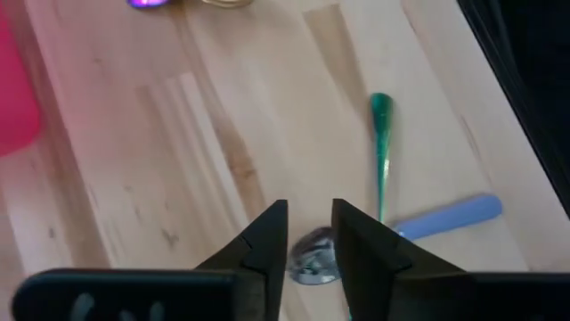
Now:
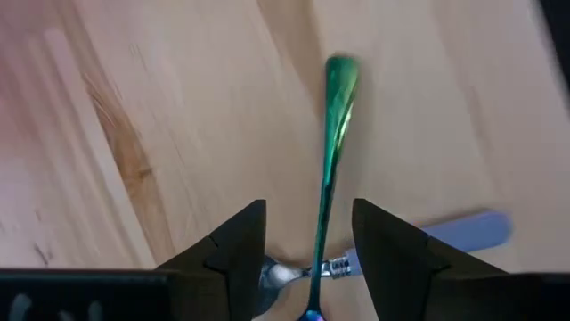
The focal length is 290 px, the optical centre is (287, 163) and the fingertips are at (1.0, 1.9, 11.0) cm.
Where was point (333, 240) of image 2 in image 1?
[387, 217]
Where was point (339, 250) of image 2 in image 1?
[392, 224]
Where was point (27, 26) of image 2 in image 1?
[167, 71]
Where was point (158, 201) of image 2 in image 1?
[260, 193]
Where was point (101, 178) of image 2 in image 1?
[217, 178]
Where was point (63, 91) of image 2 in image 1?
[192, 117]
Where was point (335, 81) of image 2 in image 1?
[378, 110]
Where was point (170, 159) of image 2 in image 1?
[268, 162]
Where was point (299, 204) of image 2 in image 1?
[359, 192]
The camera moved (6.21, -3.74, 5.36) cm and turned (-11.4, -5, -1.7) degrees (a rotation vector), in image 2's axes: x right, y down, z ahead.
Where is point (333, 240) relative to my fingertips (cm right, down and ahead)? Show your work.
Match in image 1: (387, 217)
Lens distortion: small
With the camera's turn undone = (387, 217) rotated by (11.4, 5, 1.7) degrees = (413, 163)
Disparity in x = 413 - 333 = 80 px
Pixels from centre = 413 - 287 = 126 px
Depth = (focal length * move right - pixels from centre * move ahead) / disparity = (290 * 6.21 - 126 * 5.36) / 80 = (1800.9 - 675.36) / 80 = 1125.54 / 80 = 14.1 cm
Right of the camera = (x - centre x) * depth / focal length = (333 - 287) * 14.1 / 290 = 2.2 cm
Down from the camera = (y - centre y) * depth / focal length = (240 - 163) * 14.1 / 290 = 3.7 cm
Offset = (right, down, depth) - fingertips = (2.2, 3.7, 14.1) - (1.0, 1.9, 11.0) = (1.2, 1.8, 3.1) cm
Would the fingertips close on that exact spot? no
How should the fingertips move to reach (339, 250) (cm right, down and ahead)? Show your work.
Match in image 1: (392, 224)
Lens distortion: small
With the camera's turn undone = (392, 224) rotated by (11.4, 5, 1.7) degrees = (418, 170)
Disparity in y = 170 - 250 = -80 px
Pixels from centre = 170 - 163 = 7 px
Depth = (focal length * move down - pixels from centre * move ahead) / disparity = (290 * (-3.74) - 7 * 5.36) / (-80) = (-1084.6 - 37.52) / (-80) = -1122.12 / (-80) = 14.0 cm
Right of the camera = (x - centre x) * depth / focal length = (339 - 287) * 14.0 / 290 = 2.5 cm
Down from the camera = (y - centre y) * depth / focal length = (250 - 163) * 14.0 / 290 = 4.2 cm
Offset = (right, down, depth) - fingertips = (2.5, 4.2, 14.0) - (1.0, 1.9, 11.0) = (1.5, 2.3, 3.0) cm
Would the fingertips close on that exact spot? no
